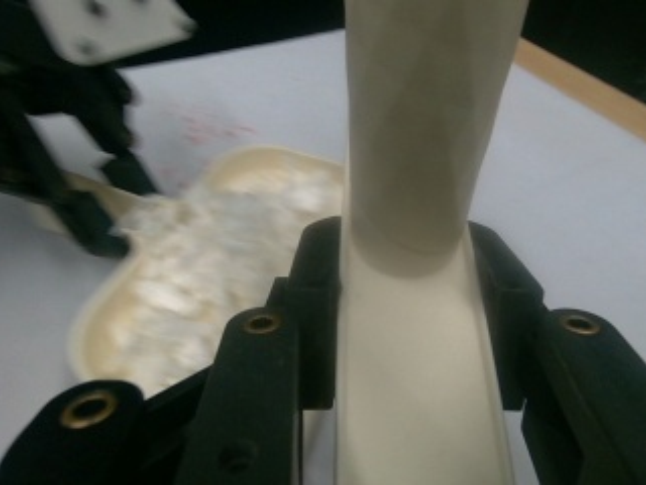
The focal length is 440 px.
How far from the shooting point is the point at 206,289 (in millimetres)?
215

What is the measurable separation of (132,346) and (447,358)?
0.547 ft

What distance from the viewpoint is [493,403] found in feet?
0.23

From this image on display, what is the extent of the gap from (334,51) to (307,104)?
9.9 cm

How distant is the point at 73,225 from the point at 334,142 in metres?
0.17

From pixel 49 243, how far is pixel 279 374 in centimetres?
23.6

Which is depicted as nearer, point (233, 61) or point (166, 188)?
point (166, 188)

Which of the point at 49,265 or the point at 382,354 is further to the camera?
the point at 49,265

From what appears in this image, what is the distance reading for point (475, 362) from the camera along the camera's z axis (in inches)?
2.93

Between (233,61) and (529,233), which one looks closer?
(529,233)

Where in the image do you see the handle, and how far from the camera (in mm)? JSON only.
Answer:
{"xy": [422, 122], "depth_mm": 71}

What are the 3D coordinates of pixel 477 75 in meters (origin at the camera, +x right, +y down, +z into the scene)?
(0.024, -0.026, 0.066)

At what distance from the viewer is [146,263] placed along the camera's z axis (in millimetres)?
218

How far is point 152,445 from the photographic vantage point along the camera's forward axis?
6.4 centimetres

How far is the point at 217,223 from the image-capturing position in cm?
24.0

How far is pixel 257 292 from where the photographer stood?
0.723 feet

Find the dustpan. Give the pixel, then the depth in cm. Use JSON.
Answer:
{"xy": [206, 273], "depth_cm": 22.0}

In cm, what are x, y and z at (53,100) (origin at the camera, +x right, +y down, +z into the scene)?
(-12.4, -6.6, 21.4)

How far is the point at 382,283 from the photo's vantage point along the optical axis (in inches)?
3.46
